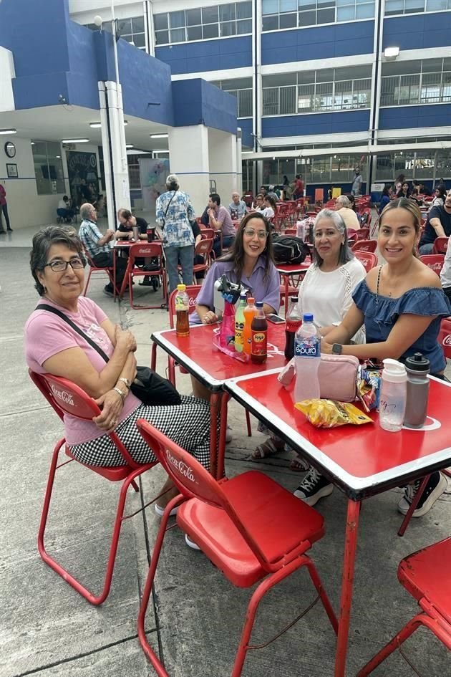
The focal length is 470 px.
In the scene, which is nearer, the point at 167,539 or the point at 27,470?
the point at 167,539

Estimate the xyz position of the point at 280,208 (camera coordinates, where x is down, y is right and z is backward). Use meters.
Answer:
(-3.86, 1.64, -14.02)

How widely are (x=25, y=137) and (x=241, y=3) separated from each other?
43.1 ft

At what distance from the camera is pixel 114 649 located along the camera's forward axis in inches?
64.4

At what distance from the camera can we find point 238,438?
9.80 feet

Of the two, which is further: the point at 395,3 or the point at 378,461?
the point at 395,3

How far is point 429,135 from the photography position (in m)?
21.9

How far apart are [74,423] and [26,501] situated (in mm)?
830

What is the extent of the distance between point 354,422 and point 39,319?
1204 mm

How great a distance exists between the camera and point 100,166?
23.1 m

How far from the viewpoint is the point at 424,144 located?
1855 cm

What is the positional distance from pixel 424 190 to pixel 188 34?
14467 mm

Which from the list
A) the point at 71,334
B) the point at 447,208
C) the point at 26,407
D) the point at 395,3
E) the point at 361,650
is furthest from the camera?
the point at 395,3

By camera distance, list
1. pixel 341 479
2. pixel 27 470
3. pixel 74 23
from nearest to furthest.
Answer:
pixel 341 479, pixel 27 470, pixel 74 23

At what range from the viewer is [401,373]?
57.3 inches

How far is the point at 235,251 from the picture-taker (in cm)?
288

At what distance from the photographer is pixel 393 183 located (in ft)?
77.8

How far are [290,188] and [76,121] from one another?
500 inches

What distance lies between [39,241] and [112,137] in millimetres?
8761

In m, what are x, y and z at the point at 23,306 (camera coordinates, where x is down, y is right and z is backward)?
(-0.43, -2.69, -6.31)

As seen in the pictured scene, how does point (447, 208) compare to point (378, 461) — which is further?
point (447, 208)

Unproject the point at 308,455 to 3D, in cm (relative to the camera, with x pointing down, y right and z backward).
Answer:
(34, 24, -138)

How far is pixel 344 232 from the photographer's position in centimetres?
278
